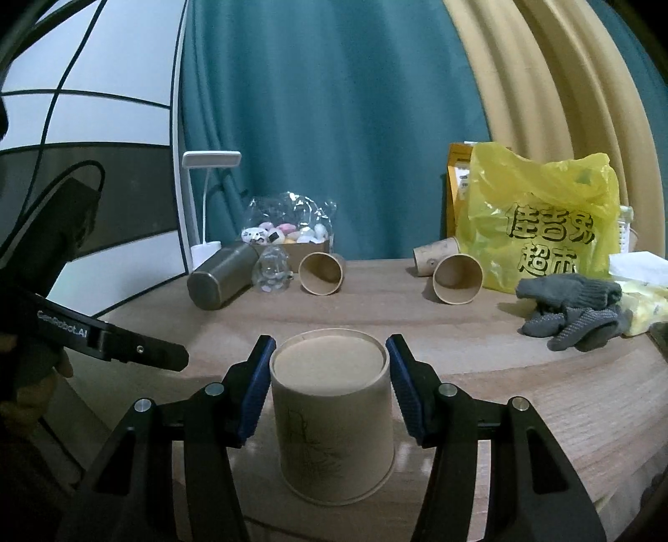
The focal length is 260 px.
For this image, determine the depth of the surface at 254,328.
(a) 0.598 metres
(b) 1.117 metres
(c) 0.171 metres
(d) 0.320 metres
d
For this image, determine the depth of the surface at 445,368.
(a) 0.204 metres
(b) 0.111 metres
a
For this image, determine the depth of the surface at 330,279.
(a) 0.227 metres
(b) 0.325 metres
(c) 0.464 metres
c
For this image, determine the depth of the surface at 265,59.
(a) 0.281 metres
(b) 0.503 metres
b
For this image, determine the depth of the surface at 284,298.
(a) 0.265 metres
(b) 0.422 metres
b
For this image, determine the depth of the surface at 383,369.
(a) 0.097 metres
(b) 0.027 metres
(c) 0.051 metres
a
